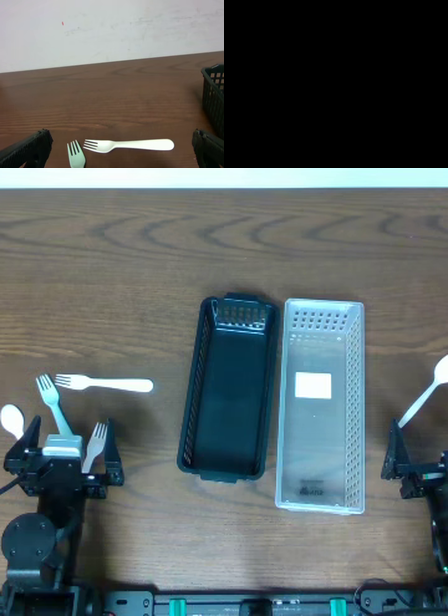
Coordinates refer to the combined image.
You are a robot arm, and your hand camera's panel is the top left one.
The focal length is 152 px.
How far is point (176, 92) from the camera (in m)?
0.402
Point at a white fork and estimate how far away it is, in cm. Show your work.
Pixel: (129, 145)
Endpoints: (83, 146), (174, 145)
Size in the image = sqrt((174 - 83)**2 + (146 - 145)**2) = 91 px
Actual size ~ 16.6 cm
Depth = focal length * actual size / size in the image = 152 * 16.6 / 91 = 27.7 cm
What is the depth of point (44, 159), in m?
0.091
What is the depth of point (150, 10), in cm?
50.2
